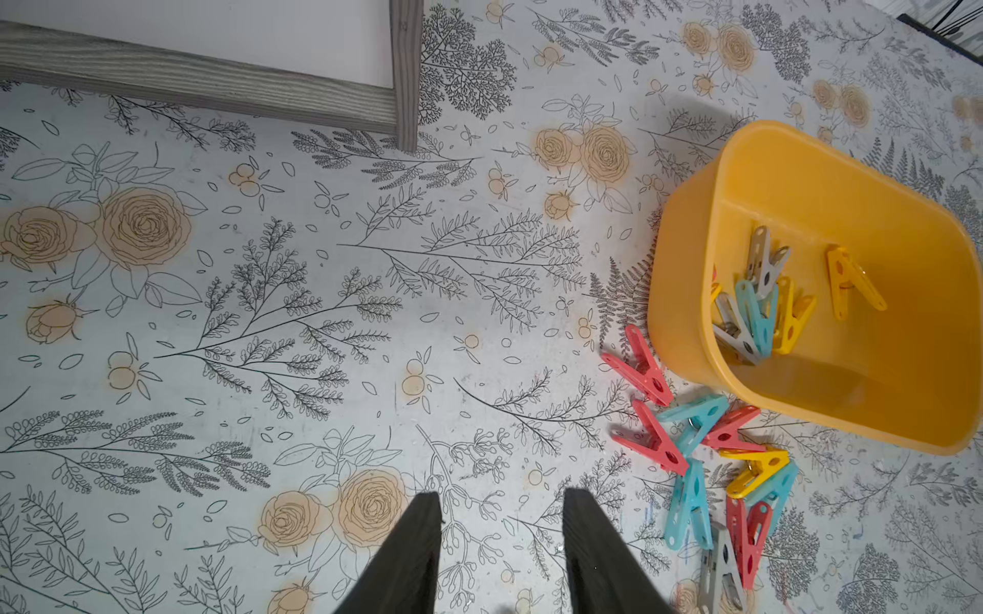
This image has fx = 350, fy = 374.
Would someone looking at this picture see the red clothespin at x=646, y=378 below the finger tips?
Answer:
No
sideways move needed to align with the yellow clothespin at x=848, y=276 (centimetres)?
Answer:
Right 29.2 cm
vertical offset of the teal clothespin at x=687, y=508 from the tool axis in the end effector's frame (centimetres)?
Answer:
Down 12.8 cm
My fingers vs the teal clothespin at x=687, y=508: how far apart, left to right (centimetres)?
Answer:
Right 12.8 cm
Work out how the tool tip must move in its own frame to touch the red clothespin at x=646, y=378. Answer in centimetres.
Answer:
Right 10.1 cm, then down 5.5 cm, then forward 12.2 cm
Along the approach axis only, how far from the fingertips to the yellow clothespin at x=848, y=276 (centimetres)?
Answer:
20.2 cm
